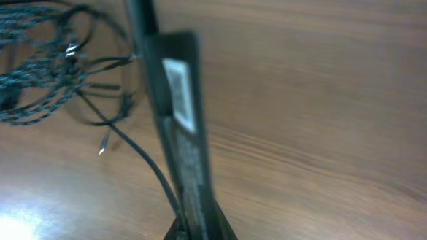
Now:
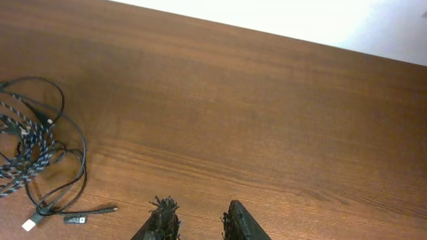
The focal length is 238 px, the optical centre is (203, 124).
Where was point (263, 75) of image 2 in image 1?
[346, 38]
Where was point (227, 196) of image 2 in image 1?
[293, 183]
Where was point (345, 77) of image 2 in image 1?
out of view
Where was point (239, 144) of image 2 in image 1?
[310, 123]
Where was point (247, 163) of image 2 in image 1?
[319, 147]
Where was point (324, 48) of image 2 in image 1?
out of view
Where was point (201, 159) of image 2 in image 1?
[264, 139]
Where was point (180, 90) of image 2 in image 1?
[243, 59]
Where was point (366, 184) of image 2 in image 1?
out of view
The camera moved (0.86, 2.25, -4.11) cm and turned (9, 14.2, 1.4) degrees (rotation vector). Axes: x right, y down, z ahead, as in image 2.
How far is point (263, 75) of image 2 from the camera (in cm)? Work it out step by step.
Match in image 1: (346, 38)
Lens distortion: small
Corrected for the turn = (346, 38) rotated by (-9, -14.2, -1.4) degrees = (270, 83)
Shift in y = 83 - 75 = 8 px, too small to triangulate
Estimated depth ≈ 56.7 cm
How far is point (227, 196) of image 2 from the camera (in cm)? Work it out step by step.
Match in image 1: (293, 183)
Lens distortion: small
Corrected for the turn = (293, 183) rotated by (-9, -14.2, -1.4) degrees = (235, 218)
Shift in y = 218 - 196 = 22 px
Pixels from centre = 218 - 124 = 94 px
Depth = (focal length × move down - pixels from centre × move ahead) / shift = (238 × 2.25 - 94 × (-4.11)) / 22 = (535.5 - (-386.34)) / 22 = 921.84 / 22 = 41.9 cm
